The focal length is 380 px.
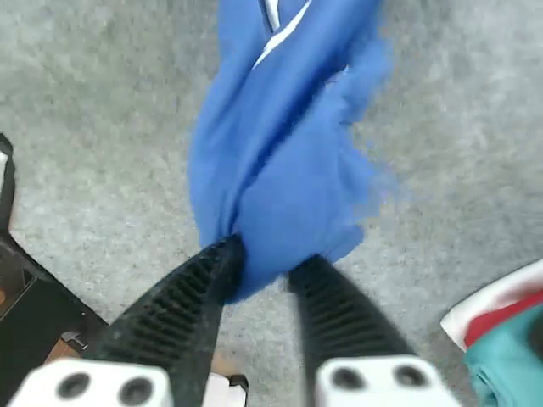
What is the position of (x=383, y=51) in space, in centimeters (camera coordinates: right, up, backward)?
(5.2, 6.6, -17.2)

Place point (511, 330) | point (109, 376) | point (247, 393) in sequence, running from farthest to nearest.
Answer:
point (247, 393) > point (511, 330) > point (109, 376)

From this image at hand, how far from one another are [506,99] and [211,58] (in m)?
0.139

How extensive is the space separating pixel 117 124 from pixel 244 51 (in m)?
0.077

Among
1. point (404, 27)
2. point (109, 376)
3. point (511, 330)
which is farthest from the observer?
point (511, 330)

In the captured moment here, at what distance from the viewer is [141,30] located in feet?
0.572

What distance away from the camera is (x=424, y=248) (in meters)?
0.223

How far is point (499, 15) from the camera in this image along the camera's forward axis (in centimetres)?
16.4

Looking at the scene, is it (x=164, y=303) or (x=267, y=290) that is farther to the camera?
(x=267, y=290)

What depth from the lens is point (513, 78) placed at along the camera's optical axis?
0.177 m

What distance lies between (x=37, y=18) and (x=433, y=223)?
0.726 feet

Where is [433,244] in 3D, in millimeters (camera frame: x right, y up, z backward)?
(96, -26, -221)

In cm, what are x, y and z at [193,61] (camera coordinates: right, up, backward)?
(-3.4, 6.4, -18.0)

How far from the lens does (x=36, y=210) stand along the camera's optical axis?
224 millimetres

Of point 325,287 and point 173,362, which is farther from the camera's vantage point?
point 325,287

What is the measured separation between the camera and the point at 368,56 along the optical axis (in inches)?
6.62

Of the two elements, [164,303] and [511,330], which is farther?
[511,330]

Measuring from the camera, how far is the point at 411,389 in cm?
7.3

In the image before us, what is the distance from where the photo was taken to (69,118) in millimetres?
196

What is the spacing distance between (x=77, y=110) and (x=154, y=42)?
2.13 inches

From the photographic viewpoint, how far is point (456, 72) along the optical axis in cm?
17.7

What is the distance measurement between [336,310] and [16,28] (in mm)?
187

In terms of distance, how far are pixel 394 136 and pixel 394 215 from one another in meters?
0.046
